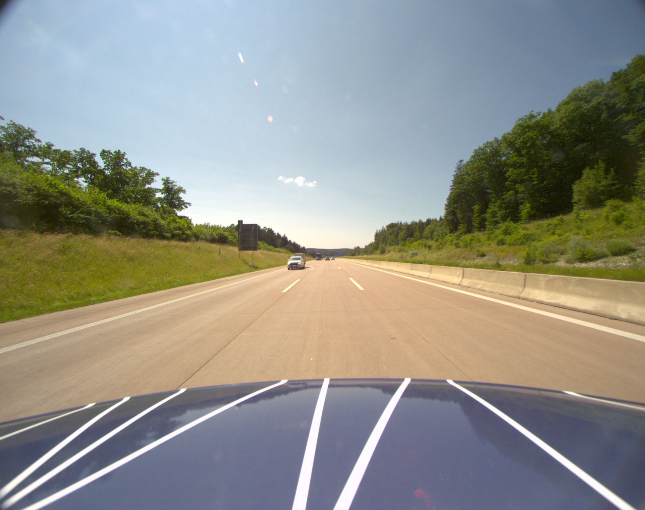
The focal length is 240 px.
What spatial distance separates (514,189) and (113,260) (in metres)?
83.7

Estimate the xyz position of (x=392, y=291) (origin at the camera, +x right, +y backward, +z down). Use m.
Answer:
(3.14, -10.58, 1.64)

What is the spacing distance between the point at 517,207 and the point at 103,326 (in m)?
82.3

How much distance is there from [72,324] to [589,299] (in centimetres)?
1330

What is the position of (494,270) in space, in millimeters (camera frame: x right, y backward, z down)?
(7307, -10042, 679)

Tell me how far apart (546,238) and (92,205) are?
193 feet

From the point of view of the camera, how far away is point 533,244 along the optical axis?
129 feet

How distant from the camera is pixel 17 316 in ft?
26.6

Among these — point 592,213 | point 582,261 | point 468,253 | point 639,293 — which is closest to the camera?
point 639,293

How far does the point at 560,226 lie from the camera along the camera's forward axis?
39278 mm

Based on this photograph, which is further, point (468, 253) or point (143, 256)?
point (468, 253)

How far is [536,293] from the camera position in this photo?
7.09 meters

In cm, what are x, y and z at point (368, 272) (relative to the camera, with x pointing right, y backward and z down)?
(428, -2224, 164)

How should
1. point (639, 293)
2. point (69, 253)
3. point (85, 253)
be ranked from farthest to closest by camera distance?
point (85, 253) → point (69, 253) → point (639, 293)

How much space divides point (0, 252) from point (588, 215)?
214 ft

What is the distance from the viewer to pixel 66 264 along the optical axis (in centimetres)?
1326

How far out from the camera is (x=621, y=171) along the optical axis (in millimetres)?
47084

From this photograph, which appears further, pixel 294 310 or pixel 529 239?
pixel 529 239

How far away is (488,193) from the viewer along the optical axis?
77.9 meters

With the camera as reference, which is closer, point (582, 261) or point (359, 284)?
point (359, 284)

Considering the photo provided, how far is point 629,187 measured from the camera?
154 ft

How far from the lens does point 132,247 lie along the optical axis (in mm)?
20475

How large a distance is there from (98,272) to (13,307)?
6.02 meters
